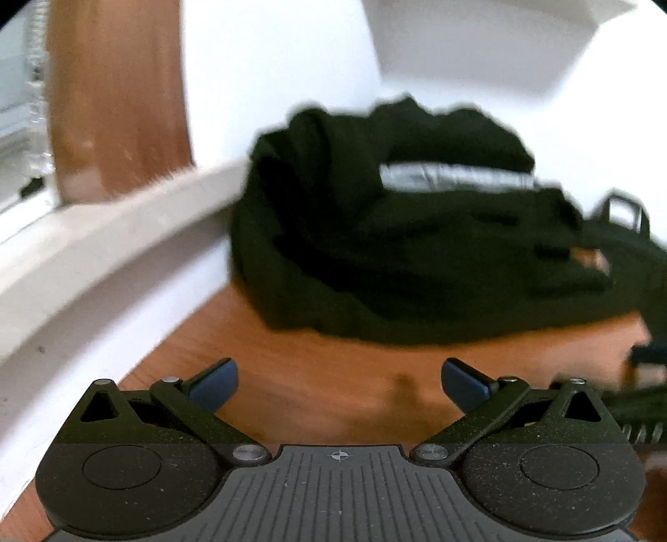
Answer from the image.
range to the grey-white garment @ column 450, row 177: 44.3 centimeters
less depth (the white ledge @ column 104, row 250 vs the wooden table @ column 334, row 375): The white ledge
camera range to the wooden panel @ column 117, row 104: 13.1 centimeters
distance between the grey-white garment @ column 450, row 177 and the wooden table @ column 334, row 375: 37.9 centimeters
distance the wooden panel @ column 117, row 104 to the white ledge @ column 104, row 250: 9.4 centimeters
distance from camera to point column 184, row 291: 23.8 centimeters
